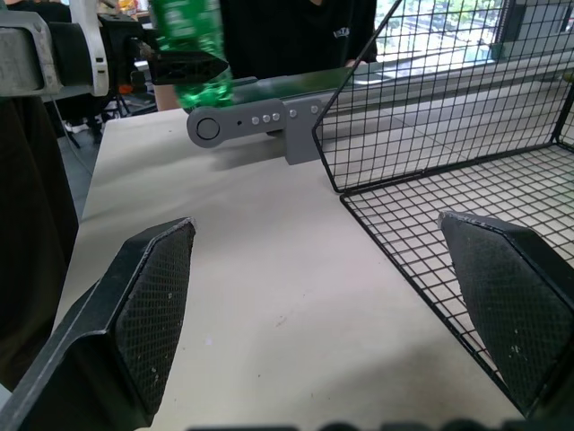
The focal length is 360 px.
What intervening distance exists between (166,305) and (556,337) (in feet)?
0.25

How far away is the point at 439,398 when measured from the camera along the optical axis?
0.567 ft

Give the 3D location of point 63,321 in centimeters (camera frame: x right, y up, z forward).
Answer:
(-3.8, -1.8, 6.0)

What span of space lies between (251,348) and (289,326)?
2.7 centimetres

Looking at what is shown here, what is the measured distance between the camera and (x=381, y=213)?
0.31m

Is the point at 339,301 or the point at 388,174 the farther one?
the point at 388,174

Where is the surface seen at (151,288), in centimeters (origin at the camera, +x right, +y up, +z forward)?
(-2.6, -1.5, 7.1)

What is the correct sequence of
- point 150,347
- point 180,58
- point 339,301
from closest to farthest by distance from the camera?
1. point 150,347
2. point 339,301
3. point 180,58

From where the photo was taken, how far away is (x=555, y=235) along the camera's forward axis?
0.27 meters

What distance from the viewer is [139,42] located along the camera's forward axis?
29.0cm

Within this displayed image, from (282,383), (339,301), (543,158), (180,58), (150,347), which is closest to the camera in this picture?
(150,347)

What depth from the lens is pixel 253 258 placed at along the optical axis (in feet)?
0.90

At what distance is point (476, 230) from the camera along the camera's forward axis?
8.5 cm

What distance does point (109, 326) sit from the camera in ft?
0.19

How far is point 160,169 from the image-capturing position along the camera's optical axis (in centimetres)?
42.5

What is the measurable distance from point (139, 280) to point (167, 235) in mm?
17

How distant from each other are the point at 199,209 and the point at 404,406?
0.24 metres

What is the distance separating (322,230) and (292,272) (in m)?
0.06

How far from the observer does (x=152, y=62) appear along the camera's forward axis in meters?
0.29

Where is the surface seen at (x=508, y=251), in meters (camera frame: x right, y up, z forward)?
(0.047, -0.008, 0.073)

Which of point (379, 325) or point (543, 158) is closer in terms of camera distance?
point (379, 325)

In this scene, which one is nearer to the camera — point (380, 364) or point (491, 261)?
point (491, 261)
